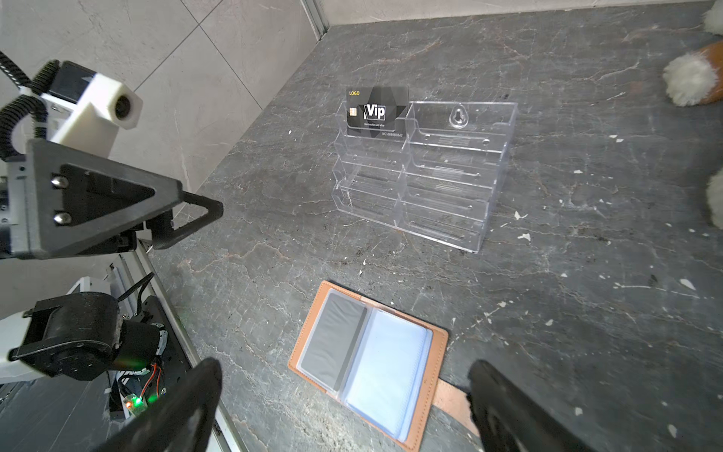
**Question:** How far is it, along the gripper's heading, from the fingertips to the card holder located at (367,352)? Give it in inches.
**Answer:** Around 4.8in.

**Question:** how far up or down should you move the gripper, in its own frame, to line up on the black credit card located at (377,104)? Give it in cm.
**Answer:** Up: 7.2cm.

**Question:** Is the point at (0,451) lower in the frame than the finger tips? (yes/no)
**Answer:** Yes.

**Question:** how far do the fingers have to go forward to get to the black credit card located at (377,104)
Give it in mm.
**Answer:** Around 270mm.

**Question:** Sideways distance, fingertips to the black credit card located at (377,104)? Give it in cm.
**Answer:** Right: 4.1cm.

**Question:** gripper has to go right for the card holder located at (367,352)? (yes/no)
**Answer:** Yes.

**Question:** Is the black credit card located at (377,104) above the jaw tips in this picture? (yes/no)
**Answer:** Yes.

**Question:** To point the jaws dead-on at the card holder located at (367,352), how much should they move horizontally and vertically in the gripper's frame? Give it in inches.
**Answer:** Right: 1.0in / down: 5.8in.

